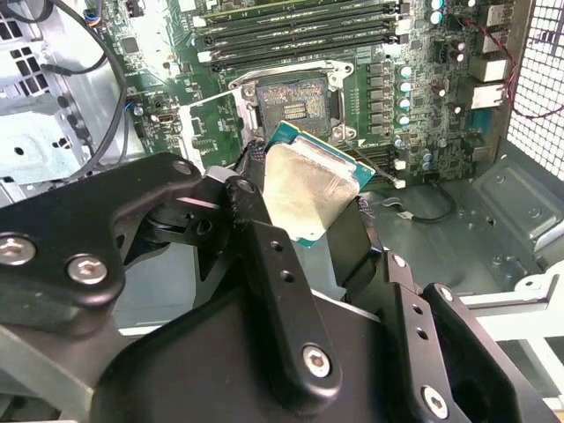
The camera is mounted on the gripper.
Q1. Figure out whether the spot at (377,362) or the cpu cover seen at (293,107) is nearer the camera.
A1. The spot at (377,362) is nearer.

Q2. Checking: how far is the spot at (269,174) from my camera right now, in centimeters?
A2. I'd estimate 14.3 cm.

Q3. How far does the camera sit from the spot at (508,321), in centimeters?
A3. I'd estimate 22.5 cm.

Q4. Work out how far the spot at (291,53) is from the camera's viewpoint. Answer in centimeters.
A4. Depth: 27.3 cm.

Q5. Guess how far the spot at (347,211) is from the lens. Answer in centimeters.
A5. 15.1 cm, roughly.

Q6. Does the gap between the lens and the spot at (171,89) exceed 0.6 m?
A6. No.

